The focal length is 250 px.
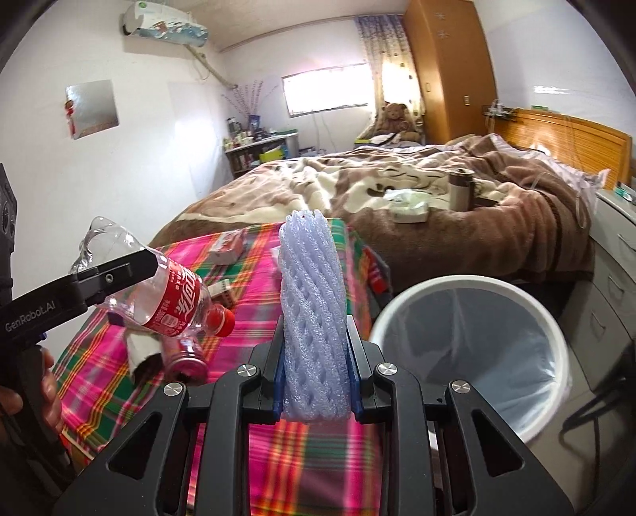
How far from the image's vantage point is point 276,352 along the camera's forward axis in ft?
0.29

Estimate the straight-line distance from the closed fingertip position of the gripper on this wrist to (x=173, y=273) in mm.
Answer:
103

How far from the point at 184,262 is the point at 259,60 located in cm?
281.2

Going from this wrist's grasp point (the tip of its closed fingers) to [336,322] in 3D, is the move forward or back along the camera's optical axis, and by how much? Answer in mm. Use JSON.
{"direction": "back", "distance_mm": 30}

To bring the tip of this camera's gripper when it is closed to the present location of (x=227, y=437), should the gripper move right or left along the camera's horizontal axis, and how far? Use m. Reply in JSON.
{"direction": "left", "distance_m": 0.023}

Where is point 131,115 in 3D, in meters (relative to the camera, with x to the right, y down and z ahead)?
(-1.261, -1.037, 1.119)

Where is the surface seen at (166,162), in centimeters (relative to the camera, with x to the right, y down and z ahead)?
(-113.0, -78.0, 153.9)

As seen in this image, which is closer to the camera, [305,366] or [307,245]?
[305,366]

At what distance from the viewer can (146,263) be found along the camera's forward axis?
12.8cm

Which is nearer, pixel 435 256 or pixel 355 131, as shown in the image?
pixel 435 256

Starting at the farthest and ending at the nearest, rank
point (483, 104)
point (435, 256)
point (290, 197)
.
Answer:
point (483, 104) → point (290, 197) → point (435, 256)

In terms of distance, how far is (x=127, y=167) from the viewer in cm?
118.2

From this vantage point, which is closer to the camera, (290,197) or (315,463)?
(315,463)

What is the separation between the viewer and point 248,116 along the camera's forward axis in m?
2.42

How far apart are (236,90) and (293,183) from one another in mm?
2193

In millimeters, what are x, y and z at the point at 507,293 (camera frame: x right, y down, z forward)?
(261, 40, 249)

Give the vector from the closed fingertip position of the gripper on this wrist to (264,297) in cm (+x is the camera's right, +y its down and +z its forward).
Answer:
(-7.1, 1.3, 21.9)

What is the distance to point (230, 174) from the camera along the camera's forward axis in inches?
95.77

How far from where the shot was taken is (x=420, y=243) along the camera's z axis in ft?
1.86

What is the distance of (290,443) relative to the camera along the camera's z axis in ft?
0.55

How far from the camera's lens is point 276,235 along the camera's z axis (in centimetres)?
52.1

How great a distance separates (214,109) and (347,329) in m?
2.78

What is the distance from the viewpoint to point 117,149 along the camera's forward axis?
1.07 m

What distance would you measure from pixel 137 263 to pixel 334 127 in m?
2.78

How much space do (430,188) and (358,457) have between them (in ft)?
2.77

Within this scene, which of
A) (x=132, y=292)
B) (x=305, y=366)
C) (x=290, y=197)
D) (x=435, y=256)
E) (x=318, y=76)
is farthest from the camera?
(x=318, y=76)
